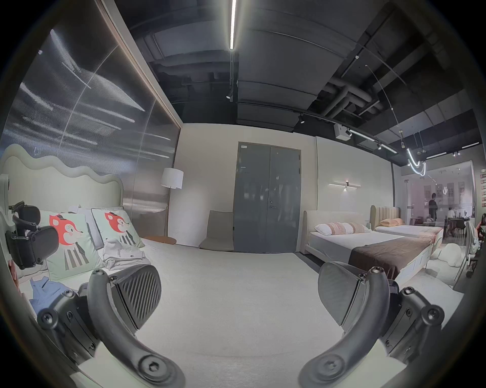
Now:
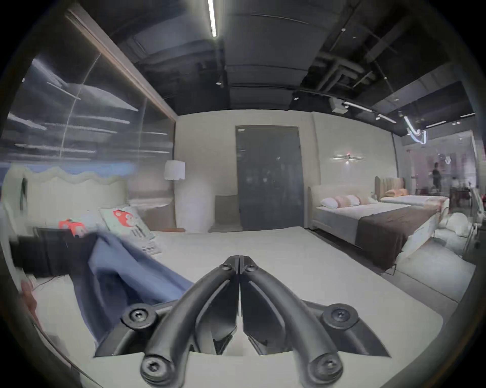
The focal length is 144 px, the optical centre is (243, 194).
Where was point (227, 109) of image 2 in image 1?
[233, 123]
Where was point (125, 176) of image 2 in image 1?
[122, 177]
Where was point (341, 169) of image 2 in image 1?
[338, 196]
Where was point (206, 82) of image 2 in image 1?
[216, 93]
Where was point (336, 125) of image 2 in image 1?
[338, 152]
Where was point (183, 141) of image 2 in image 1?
[185, 149]
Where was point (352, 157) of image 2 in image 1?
[350, 185]
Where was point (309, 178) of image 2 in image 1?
[306, 202]
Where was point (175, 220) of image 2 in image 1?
[167, 228]
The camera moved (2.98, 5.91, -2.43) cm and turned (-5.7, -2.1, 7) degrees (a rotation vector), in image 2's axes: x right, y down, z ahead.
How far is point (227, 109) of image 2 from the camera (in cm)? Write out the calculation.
In image 1: (233, 123)
Lens distortion: too large to triangulate
Estimated depth: about 289.2 cm
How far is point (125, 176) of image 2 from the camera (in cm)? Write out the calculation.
In image 1: (122, 177)
Lens distortion: too large to triangulate
Estimated depth: about 140.5 cm
